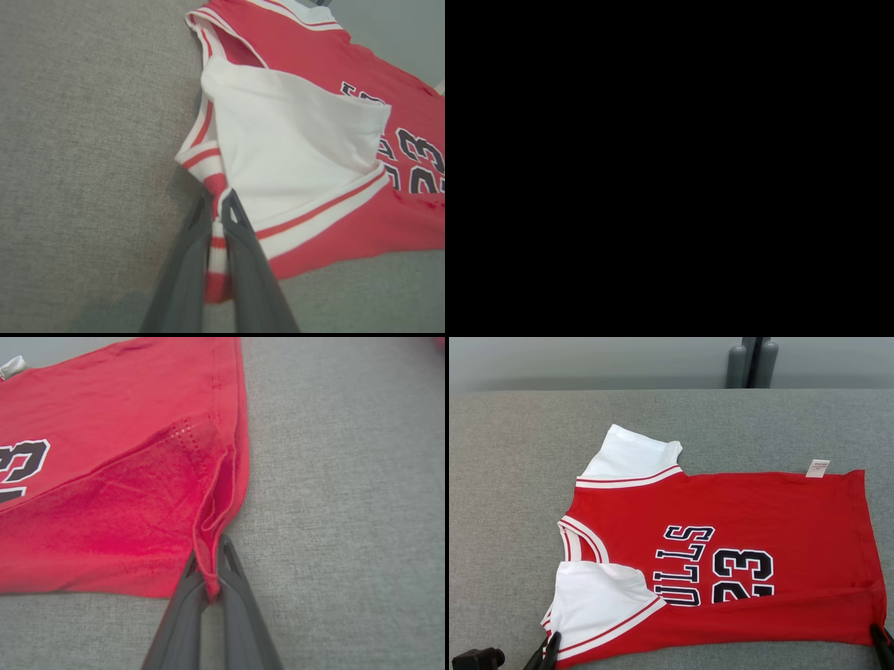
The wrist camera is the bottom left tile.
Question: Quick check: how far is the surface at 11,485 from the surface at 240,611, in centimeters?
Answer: Roughly 17.6cm.

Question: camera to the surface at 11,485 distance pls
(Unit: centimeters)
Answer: Looks like 14.5cm.

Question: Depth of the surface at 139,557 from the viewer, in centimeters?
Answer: The camera is 10.8cm from the surface at 139,557.

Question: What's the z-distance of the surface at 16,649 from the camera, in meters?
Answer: I'd say 0.099m.

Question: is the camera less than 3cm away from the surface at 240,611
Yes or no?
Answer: no

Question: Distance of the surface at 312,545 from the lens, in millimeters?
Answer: It's 102mm away.

